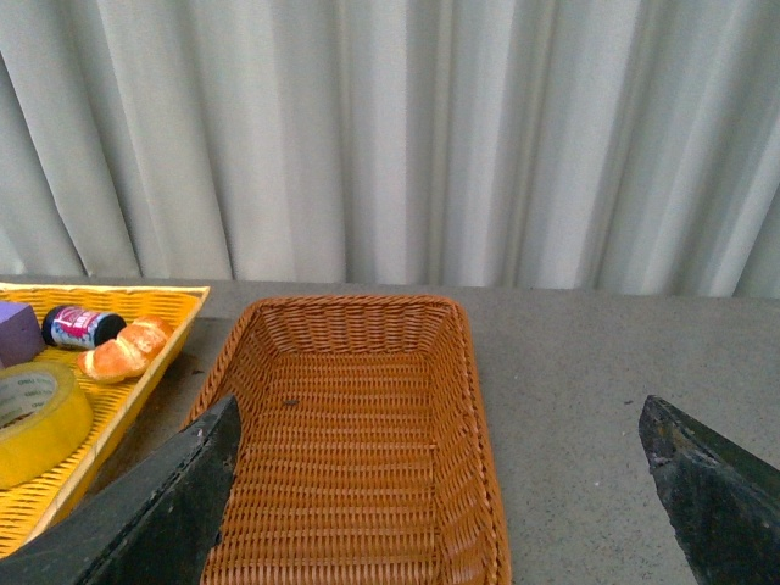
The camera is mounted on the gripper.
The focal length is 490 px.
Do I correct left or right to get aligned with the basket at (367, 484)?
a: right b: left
b
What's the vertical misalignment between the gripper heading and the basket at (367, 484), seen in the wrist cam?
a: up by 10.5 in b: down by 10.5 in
b
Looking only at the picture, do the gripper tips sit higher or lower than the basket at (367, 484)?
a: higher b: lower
a
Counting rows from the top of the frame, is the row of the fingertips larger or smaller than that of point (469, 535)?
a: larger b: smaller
b
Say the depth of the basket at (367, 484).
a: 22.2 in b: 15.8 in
b
